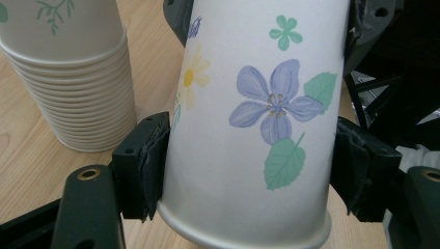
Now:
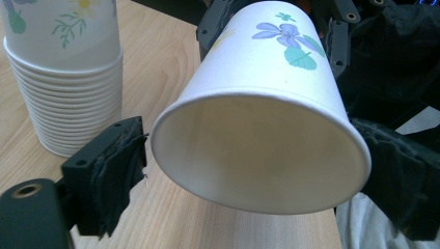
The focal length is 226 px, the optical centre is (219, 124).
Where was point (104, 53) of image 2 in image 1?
[102, 37]
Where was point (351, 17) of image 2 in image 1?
moved
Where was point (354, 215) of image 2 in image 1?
hidden
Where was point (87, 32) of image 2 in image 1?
[77, 14]
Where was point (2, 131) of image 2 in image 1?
[21, 127]
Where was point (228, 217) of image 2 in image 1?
hidden
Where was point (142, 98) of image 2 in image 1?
[158, 84]
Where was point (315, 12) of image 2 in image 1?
out of view
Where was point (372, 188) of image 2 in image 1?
on the gripper
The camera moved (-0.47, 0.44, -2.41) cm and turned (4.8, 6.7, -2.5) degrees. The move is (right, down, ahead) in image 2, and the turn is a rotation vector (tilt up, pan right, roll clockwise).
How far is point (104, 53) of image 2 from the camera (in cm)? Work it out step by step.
Same point in image 1: (102, 37)
Lens distortion: small
With the camera's turn undone = (102, 37) rotated by (-4.8, -6.7, 2.5) degrees = (74, 47)
Parallax in x = 74 − 104 = -30 px
Pixels from centre = 74 − 219 = -145 px
Depth = (focal length × move right − pixels from centre × move ahead) ÷ parallax = (226 × (-0.47) − (-145) × (-2.41)) ÷ (-30) = (-106.22 − 349.45) ÷ (-30) = -455.67 ÷ (-30) = 15.2 cm
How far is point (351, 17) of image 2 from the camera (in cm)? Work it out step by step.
Same point in image 1: it moved, so can't triangulate
Depth ≈ 12.6 cm
